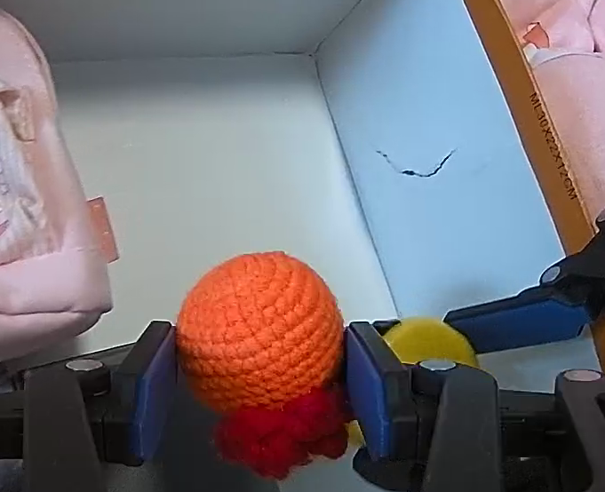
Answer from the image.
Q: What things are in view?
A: There is a crocheted ball with fuzzy yarn beneath it, gripper fingers, a rounded yellow object, pale pink soft items and an open box.
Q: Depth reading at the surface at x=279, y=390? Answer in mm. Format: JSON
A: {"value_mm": 135}
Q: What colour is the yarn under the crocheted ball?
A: The yarn under the ball is red.
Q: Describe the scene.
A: A gripper holds an orange crocheted ball with red yarn beneath it, over the inside of a pale box. A pink soft item is on the left, and more pink fabric shows at the top right. A rounded yellow object sits behind the gripper, and there is a dark crack or tear in the box wall.
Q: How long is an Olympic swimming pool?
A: 50 metres
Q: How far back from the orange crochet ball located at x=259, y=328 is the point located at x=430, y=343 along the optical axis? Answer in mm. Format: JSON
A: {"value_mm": 76}
